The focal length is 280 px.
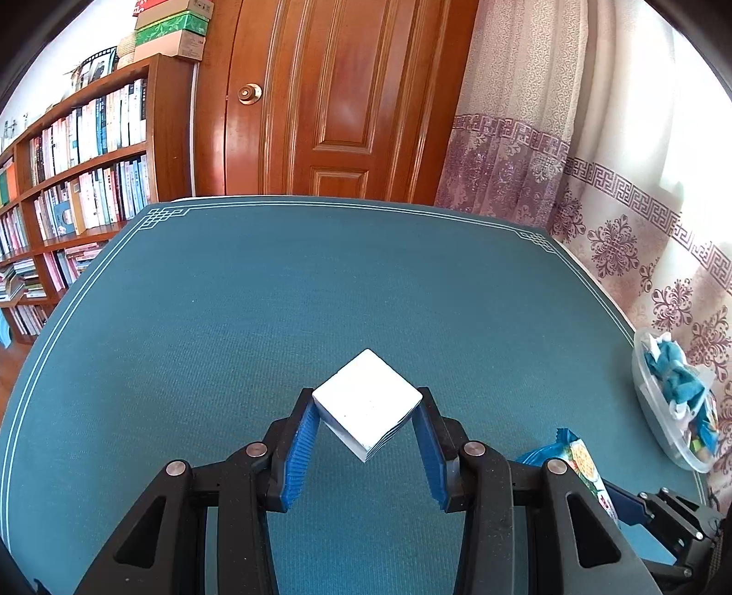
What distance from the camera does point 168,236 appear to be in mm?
298

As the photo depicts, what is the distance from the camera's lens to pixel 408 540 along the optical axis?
106 millimetres

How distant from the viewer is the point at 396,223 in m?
0.386

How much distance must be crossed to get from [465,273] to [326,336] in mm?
188

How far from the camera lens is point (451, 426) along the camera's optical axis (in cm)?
8.6

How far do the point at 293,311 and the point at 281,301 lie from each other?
1.5 cm

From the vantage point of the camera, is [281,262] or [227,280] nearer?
[227,280]

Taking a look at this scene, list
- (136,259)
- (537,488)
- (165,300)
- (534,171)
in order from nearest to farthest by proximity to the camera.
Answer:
1. (537,488)
2. (165,300)
3. (136,259)
4. (534,171)

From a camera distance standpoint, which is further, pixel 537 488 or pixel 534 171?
pixel 534 171

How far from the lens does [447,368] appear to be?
0.663 ft

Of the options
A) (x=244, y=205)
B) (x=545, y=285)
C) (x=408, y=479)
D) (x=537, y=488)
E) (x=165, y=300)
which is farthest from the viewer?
(x=244, y=205)

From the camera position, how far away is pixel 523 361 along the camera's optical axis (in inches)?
8.56

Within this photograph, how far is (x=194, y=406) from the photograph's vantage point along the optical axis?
14.6cm

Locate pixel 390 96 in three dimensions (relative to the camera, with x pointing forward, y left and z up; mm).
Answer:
(725, -73, 634)

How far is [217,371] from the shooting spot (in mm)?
170

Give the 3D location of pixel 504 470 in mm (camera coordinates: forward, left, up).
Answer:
(61, -39, -47)

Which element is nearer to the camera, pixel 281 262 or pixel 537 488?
pixel 537 488

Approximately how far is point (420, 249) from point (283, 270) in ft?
0.544

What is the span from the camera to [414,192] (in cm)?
93.6

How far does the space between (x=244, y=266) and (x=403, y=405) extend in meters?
0.227

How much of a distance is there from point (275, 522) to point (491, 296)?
28.3 cm

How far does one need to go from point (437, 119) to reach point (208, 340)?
3.046 feet

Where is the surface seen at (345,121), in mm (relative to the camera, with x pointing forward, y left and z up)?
(761, 65, 553)
